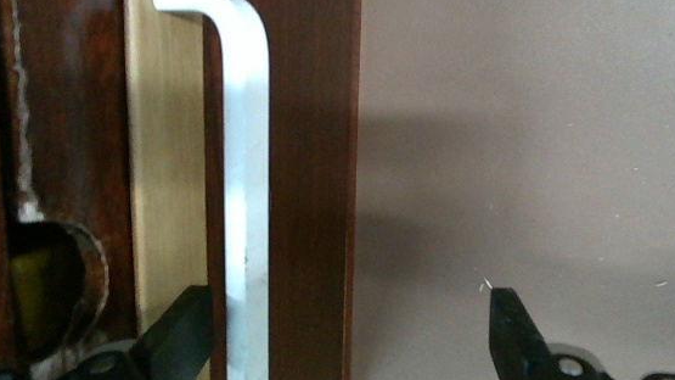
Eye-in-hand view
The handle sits 5.1 inches from the camera.
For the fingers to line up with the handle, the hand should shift 1.1 inches left.
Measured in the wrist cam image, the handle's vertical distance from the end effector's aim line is 3.8 inches up.
